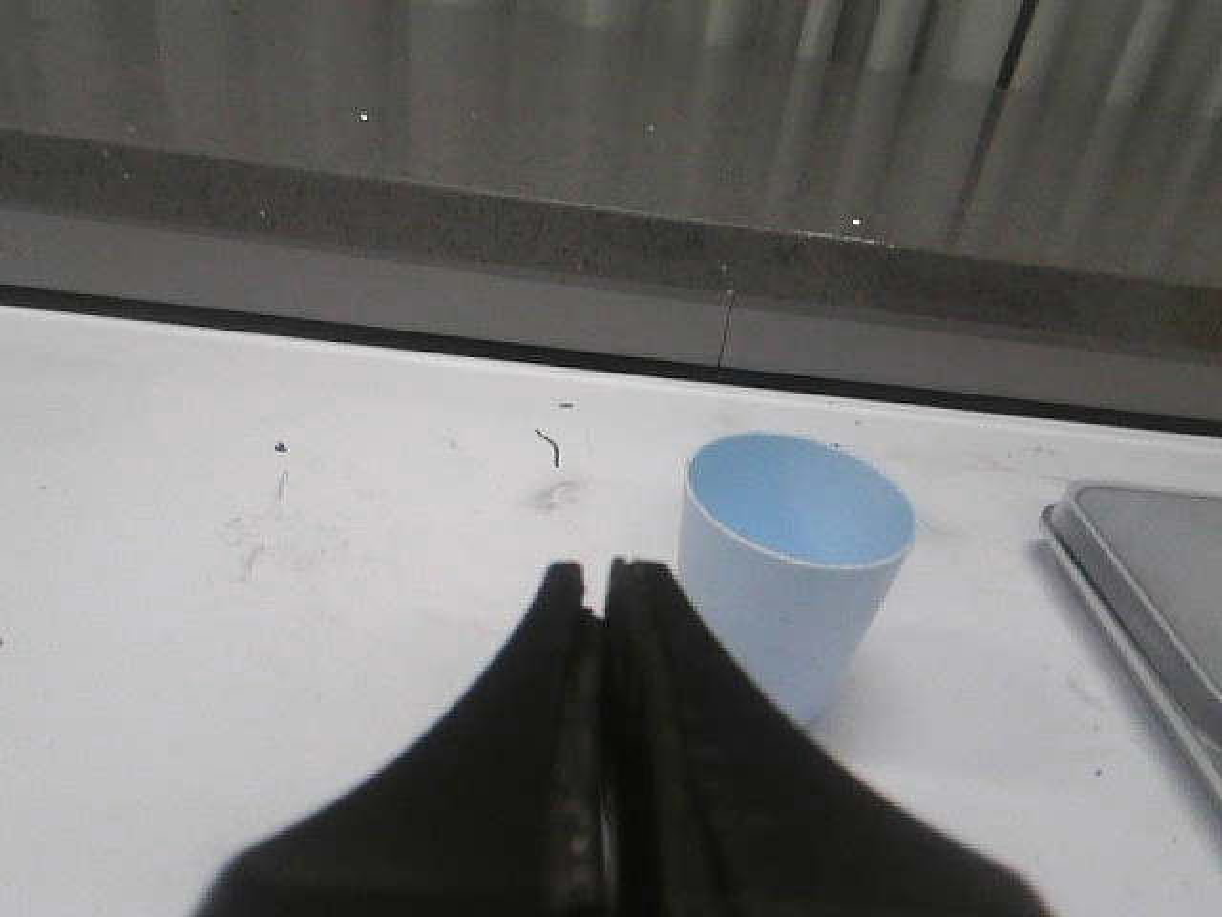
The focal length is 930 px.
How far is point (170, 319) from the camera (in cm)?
53.0
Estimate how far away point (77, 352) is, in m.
0.483
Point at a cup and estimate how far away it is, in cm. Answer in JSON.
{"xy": [797, 570], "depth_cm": 27.7}
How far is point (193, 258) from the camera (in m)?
0.512
